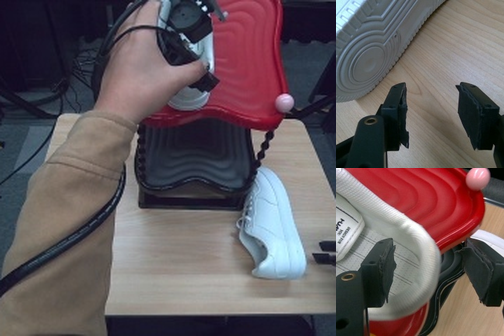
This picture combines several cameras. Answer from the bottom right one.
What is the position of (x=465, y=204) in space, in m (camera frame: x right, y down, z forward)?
(0.069, -0.071, 0.228)

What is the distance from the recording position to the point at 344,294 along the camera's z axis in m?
0.06

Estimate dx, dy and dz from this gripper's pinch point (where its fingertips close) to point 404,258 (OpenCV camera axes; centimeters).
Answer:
(-2.1, 1.2, 6.2)

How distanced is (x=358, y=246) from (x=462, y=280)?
390 millimetres

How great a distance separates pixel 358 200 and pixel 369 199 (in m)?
0.01

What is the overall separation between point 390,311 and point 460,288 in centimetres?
39.4

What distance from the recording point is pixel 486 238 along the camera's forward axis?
0.42 metres

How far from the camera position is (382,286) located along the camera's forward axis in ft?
0.27

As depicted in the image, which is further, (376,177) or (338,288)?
(376,177)

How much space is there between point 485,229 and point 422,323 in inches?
18.40

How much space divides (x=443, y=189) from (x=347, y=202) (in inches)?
5.42

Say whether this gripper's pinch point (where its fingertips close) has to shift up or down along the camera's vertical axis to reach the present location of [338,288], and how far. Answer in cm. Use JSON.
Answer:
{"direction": "down", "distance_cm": 2.0}

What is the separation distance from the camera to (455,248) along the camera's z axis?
418mm

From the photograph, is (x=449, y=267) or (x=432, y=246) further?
(x=449, y=267)

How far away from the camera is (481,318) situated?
43.5 centimetres

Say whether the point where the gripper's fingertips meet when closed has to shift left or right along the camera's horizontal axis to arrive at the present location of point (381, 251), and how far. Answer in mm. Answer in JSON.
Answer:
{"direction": "left", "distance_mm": 27}

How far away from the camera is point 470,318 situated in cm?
44.1

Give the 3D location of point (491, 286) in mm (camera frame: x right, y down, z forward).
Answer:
(38, 18, 82)

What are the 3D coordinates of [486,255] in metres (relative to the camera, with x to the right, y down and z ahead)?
(0.038, 0.002, 0.087)

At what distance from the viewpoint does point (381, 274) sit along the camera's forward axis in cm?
8.0

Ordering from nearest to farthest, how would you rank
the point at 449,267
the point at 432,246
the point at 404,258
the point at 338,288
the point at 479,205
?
the point at 338,288 → the point at 432,246 → the point at 404,258 → the point at 479,205 → the point at 449,267

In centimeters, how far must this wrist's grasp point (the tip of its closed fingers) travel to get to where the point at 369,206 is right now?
8.0

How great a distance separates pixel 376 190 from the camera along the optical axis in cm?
21.7

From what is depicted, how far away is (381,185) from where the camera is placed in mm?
219

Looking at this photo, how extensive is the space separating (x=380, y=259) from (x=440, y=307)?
42.3 centimetres

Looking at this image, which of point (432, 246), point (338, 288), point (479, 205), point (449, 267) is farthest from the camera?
point (449, 267)

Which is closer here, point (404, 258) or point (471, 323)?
point (404, 258)
